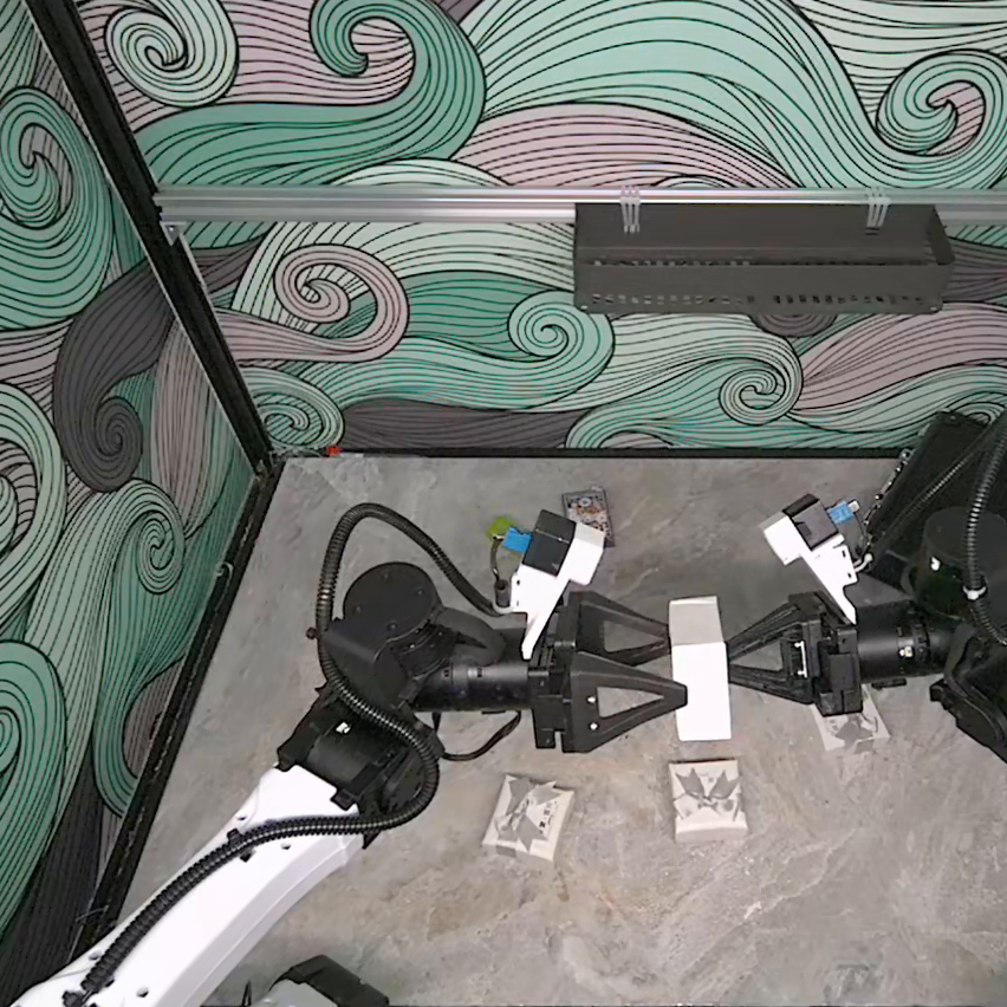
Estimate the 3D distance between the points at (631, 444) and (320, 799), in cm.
83.2
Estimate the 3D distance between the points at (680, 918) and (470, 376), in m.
0.74
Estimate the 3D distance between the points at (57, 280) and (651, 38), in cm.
63.6
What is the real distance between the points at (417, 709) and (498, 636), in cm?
7.2
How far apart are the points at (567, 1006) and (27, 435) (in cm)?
72.9
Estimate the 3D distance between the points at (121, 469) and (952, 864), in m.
0.98
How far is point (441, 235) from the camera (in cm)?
103.8
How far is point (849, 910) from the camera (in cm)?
83.7
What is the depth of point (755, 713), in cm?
97.7
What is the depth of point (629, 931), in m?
0.82
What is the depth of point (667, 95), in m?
0.89
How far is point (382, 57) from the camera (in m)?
0.87
